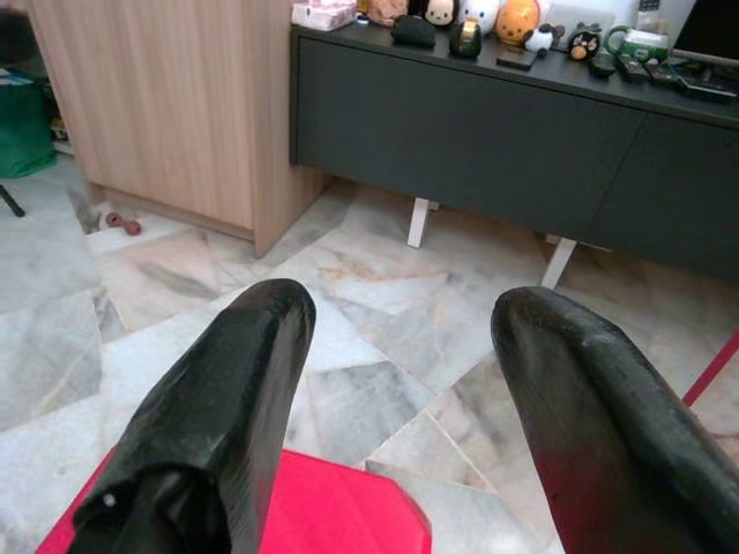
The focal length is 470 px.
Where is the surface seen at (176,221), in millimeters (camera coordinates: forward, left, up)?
(1326, 564, 141)

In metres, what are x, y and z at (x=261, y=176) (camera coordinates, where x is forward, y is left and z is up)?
(1.121, 0.267, 0.229)

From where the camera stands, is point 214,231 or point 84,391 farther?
point 214,231

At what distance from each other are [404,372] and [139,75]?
2.967ft

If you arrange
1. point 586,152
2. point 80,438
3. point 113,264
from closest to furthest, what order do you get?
point 80,438, point 586,152, point 113,264

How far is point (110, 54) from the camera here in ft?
3.41

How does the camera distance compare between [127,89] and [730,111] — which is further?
[127,89]

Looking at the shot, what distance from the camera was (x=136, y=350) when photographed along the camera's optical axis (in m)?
0.96

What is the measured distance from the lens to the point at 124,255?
1.18 metres

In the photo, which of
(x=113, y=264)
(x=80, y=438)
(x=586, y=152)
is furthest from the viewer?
(x=113, y=264)

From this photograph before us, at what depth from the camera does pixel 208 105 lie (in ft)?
3.39

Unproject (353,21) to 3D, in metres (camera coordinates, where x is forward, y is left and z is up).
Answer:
(1.146, 0.042, 0.622)

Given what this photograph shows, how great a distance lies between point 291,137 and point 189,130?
25.0 centimetres

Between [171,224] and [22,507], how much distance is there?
0.78m

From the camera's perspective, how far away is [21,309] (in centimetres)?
100.9

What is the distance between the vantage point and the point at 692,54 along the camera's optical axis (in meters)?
1.04

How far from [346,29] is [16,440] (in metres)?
1.07

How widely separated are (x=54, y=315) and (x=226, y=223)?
0.45 meters

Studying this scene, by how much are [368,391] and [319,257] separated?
0.46 metres

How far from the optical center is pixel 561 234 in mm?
1112

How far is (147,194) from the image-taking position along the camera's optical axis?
1244 mm

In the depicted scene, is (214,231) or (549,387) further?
(214,231)

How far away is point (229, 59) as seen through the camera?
954mm
